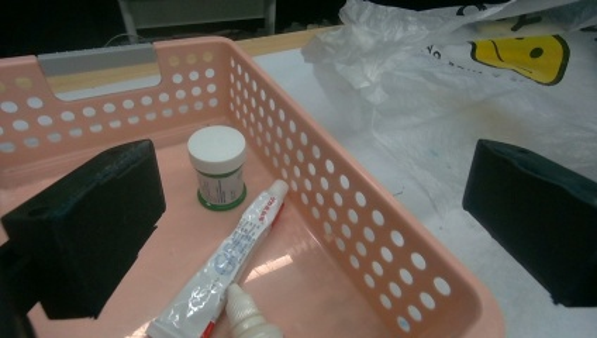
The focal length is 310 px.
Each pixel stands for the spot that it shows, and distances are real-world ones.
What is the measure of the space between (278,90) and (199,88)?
0.345 feet

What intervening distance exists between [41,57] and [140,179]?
229 mm

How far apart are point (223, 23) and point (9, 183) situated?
1692 millimetres

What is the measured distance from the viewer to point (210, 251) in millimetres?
216

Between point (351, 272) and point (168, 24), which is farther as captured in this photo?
point (168, 24)

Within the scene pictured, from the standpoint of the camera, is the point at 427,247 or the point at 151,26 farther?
the point at 151,26

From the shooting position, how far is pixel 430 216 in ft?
0.863

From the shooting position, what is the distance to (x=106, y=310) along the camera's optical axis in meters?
0.182

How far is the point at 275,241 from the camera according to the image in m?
0.227

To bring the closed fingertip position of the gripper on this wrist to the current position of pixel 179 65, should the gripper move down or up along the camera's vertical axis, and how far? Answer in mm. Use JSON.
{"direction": "up", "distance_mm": 87}

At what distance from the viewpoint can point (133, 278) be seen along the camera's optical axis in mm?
197

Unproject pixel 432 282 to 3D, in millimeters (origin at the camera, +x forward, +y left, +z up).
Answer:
(148, -65, -55)

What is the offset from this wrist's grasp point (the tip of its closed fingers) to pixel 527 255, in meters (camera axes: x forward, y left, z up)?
(-0.040, -0.046, -0.024)

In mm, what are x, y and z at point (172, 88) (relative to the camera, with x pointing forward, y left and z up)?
(277, 115, 74)

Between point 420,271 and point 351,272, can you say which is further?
point 351,272

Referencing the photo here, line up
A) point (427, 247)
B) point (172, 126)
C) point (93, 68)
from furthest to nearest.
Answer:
point (172, 126), point (93, 68), point (427, 247)

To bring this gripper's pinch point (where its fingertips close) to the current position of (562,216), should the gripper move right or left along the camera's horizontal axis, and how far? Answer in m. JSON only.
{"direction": "right", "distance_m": 0.047}

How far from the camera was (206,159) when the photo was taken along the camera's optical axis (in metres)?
0.204

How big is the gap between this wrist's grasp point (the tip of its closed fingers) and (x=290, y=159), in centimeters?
12.7

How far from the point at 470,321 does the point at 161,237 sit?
19.5 cm

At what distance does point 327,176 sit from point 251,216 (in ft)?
0.210

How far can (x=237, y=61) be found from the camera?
10.49 inches

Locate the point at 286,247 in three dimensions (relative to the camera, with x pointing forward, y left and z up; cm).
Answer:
(22.5, 0.9, -5.7)

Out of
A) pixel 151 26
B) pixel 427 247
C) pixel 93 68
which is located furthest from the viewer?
pixel 151 26

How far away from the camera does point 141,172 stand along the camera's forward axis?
0.236 ft

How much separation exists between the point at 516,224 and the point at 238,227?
173mm

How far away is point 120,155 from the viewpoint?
2.74 inches
